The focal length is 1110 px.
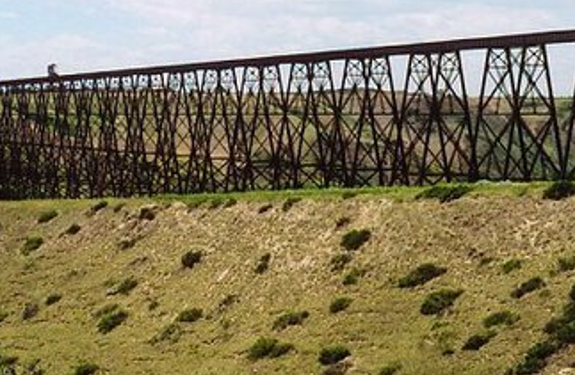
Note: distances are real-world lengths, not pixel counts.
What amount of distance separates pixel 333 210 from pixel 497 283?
40.6ft

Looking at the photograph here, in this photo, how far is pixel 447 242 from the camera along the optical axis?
130ft

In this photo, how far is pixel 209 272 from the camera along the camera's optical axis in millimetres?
46749

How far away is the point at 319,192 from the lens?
49.4 metres

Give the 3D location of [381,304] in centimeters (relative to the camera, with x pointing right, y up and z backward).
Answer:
(316, -391, -3742)

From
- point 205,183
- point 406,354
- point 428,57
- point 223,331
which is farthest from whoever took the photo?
point 205,183

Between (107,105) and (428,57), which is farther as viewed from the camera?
(107,105)

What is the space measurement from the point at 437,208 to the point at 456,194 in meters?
1.11

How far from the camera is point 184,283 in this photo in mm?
47005

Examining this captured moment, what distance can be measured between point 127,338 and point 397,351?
13682 mm

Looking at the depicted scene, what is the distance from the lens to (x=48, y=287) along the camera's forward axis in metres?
52.7

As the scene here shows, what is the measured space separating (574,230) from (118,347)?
57.5ft

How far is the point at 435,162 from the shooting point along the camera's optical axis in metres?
52.4

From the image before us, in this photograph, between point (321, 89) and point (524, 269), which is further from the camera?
point (321, 89)

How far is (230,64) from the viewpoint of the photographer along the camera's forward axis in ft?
208

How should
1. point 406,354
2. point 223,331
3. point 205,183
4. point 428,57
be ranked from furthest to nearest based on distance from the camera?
point 205,183 > point 428,57 > point 223,331 > point 406,354

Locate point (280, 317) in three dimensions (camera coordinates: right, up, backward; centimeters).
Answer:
(-23, -455, -3966)

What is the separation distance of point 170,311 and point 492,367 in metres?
17.8

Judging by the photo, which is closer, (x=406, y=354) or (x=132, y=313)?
(x=406, y=354)

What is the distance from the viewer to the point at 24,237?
199ft

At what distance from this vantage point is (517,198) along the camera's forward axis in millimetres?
40167

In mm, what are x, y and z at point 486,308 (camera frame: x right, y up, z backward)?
(6061, -3678, -33886)

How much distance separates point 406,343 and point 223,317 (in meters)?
10.2
